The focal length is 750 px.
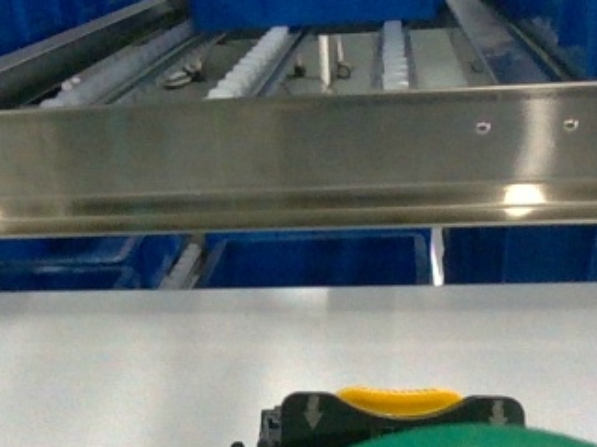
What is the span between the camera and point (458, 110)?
49.4 centimetres

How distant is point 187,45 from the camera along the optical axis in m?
0.994

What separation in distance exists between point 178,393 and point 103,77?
1.255 ft

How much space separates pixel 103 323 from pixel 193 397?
0.410 feet

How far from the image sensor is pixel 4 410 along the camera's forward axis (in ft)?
1.726

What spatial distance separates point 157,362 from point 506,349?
0.257 meters

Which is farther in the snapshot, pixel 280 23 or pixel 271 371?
pixel 280 23

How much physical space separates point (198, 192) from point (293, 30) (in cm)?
51.4

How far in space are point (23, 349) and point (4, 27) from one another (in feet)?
1.299

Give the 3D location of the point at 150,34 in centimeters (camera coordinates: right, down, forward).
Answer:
(-21.4, -27.1, 111.2)

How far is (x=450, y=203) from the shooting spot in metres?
0.524

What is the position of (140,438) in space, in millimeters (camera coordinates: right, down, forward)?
(-105, 144, 490)

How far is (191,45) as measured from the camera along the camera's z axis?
0.994 meters

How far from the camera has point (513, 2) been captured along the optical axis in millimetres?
879

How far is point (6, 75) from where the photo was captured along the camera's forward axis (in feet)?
2.372

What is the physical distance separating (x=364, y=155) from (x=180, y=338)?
202 millimetres

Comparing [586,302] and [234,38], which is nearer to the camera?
[586,302]

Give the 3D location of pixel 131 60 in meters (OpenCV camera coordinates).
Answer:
(-0.188, -0.182, 0.863)

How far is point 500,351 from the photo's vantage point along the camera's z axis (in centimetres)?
53.5

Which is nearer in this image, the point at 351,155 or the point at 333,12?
the point at 351,155

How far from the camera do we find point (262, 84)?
73.3 cm
